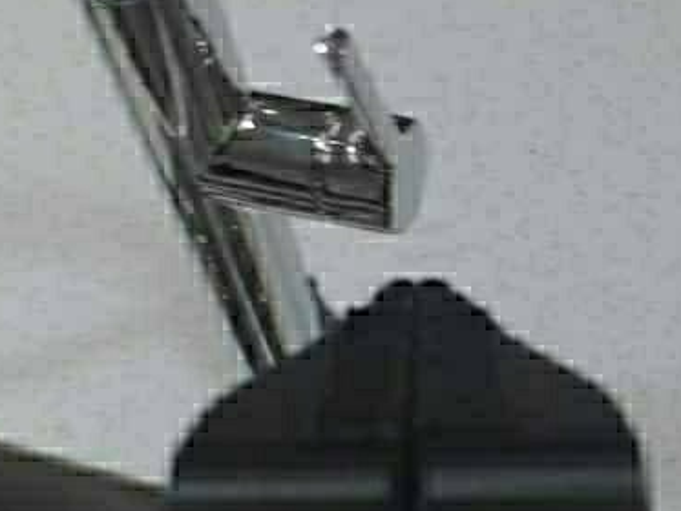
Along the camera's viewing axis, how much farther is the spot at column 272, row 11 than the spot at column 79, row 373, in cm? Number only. 14.3
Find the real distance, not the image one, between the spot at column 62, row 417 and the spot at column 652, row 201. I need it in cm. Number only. 30.2
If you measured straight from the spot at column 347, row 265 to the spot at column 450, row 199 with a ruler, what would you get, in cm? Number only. 6.4
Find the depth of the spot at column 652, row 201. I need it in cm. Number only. 58.0
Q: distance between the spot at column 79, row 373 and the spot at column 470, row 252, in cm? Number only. 19.5
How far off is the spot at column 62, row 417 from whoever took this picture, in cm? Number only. 55.5
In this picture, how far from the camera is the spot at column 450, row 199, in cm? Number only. 60.1
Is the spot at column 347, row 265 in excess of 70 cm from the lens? No
